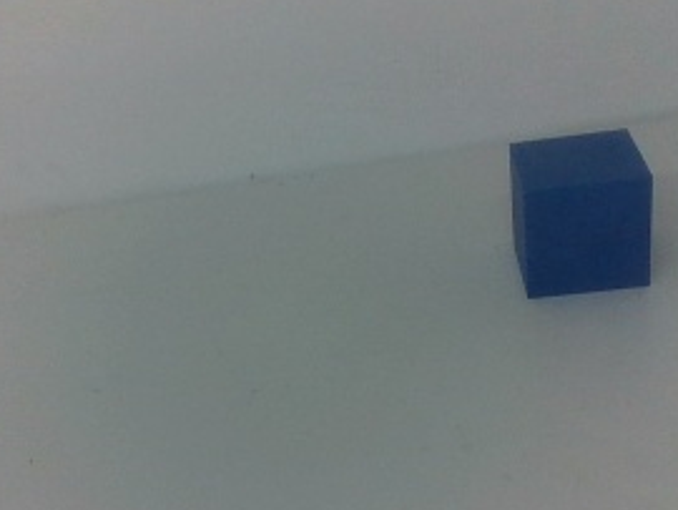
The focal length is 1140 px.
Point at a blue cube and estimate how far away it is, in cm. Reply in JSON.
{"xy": [583, 212], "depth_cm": 44.6}
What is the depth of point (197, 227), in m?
0.589
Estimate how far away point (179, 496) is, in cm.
40.6
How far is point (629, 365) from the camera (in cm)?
42.9
